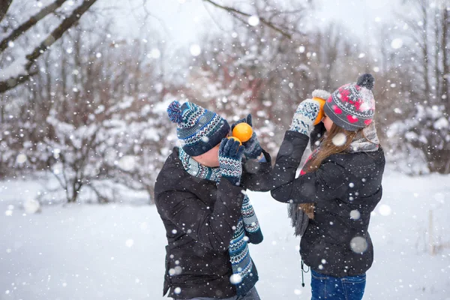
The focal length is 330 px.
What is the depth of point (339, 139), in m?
1.916
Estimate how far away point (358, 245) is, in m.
2.053
